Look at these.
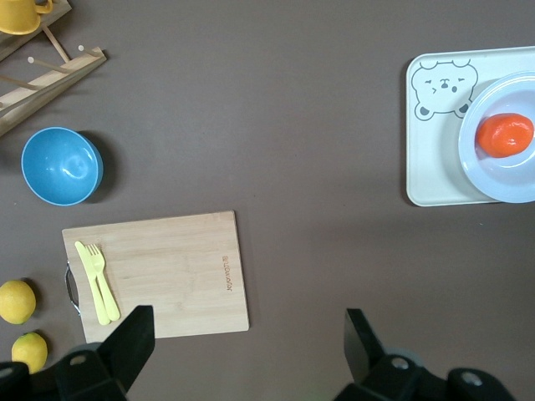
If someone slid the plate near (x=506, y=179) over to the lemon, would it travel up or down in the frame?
down
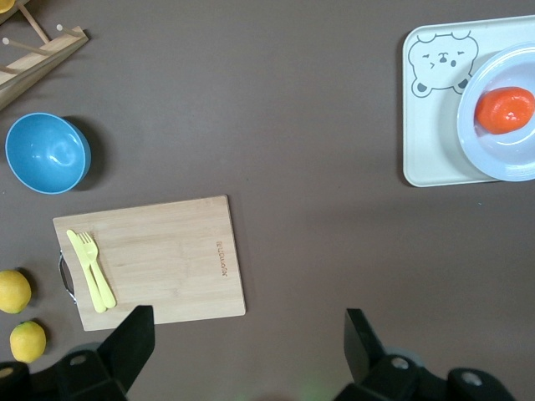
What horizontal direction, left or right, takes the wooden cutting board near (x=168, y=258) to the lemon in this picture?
left
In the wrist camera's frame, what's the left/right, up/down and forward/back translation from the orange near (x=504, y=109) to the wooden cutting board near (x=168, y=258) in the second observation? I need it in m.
0.560 left / 0.252 down / 0.106 forward
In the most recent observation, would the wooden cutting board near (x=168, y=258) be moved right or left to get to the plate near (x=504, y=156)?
right
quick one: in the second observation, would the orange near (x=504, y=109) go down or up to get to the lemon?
down
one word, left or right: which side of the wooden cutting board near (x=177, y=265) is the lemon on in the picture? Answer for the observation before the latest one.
left
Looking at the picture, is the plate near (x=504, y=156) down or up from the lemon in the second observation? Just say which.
up
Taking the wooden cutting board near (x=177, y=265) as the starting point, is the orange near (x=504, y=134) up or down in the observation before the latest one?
up
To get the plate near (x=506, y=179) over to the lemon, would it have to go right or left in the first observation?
left
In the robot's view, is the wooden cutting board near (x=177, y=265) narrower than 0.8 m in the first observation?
Yes.
